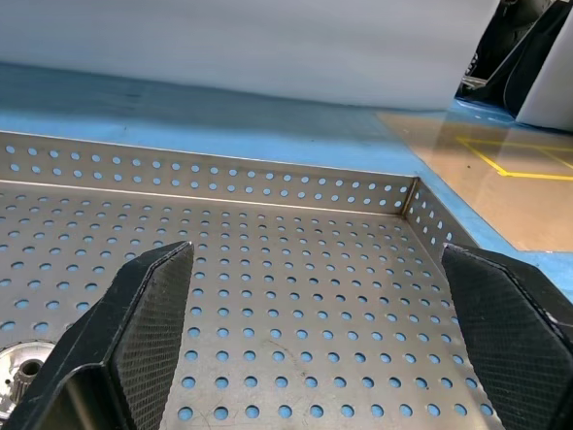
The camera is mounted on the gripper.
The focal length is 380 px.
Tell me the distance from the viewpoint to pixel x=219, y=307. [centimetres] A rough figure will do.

21

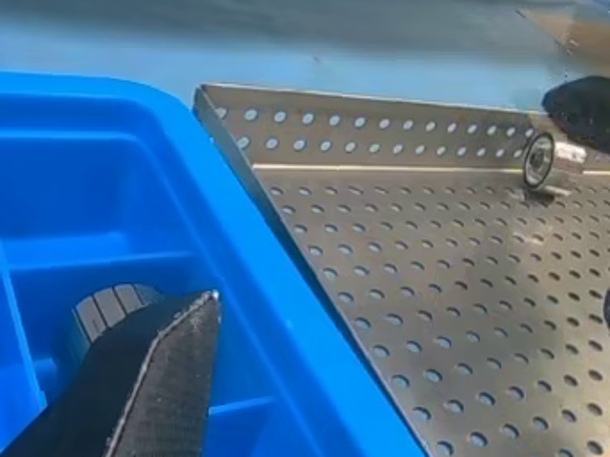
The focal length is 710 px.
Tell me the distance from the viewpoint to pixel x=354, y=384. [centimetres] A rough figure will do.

15

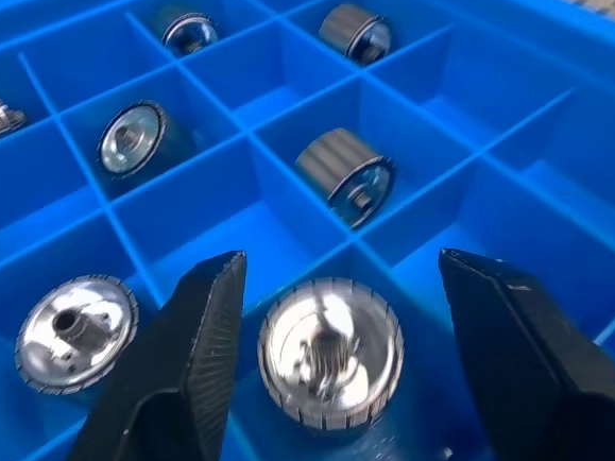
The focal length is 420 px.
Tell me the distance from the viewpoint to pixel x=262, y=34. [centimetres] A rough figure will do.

18

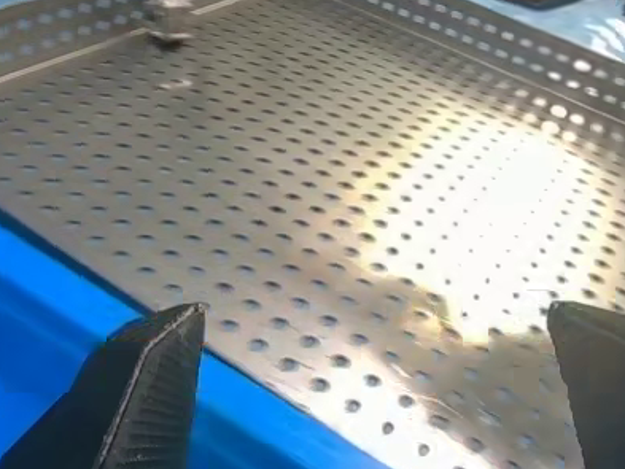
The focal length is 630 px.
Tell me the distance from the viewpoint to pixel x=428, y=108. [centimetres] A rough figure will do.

42

